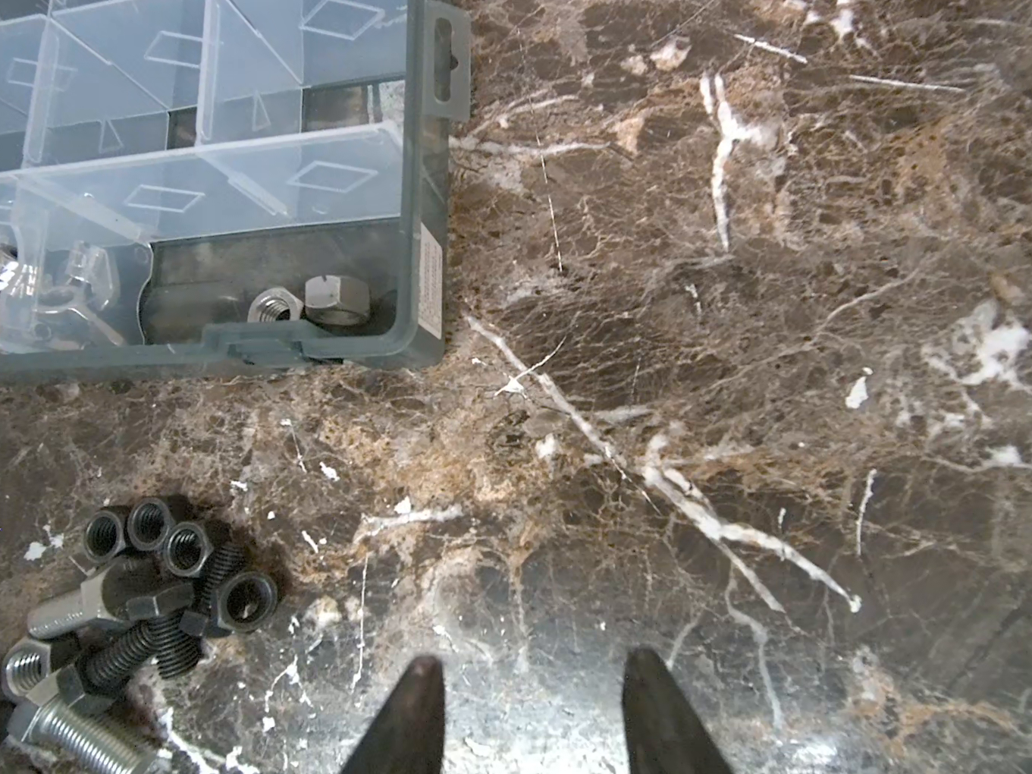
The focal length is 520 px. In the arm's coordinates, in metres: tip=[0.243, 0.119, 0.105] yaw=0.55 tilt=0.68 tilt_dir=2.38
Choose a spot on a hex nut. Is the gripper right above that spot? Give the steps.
Hex nut: at (336, 296)
Going straight down, the gripper lands at: (585, 585)
Offset right in the picture ≈ -0.088 m
Offset up in the picture ≈ 0.100 m
Picture right, in the arm's axes = (cos(yaw), sin(yaw)) = (cos(0.55), sin(0.55)) = (0.853, 0.523)
Picture up, in the arm's axes = (-sin(yaw), cos(yaw)) = (-0.523, 0.853)
Move = offset right × picture right + offset up × picture up = -0.088 × (0.853, 0.523) + 0.100 × (-0.523, 0.853) = (-0.127, 0.039) m
New position = tip + move = (0.243, 0.119) + (-0.127, 0.039) = (0.116, 0.158) m
Distance to move = √((-0.127)² + 0.039²) = 0.133 m
Lined up (within 0.02 m)? 0.133 ≥ 0.02, so no
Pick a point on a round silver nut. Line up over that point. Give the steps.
Round silver nut: at (275, 306)
Going straight down, the gripper lands at: (585, 585)
Offset right in the picture ≈ -0.125 m
Offset up in the picture ≈ 0.104 m
Picture right, in the arm's axes = (cos(yaw), sin(yaw)) = (cos(0.55), sin(0.55)) = (0.853, 0.523)
Picture up, in the arm's axes = (-sin(yaw), cos(yaw)) = (-0.523, 0.853)
Move = offset right × picture right + offset up × picture up = -0.125 × (0.853, 0.523) + 0.104 × (-0.523, 0.853) = (-0.161, 0.023) m
New position = tip + move = (0.243, 0.119) + (-0.161, 0.023) = (0.082, 0.142) m
Distance to move = √((-0.161)² + 0.023²) = 0.163 m
Lined up already (within 0.02 m)? 0.163 ≥ 0.02, so no
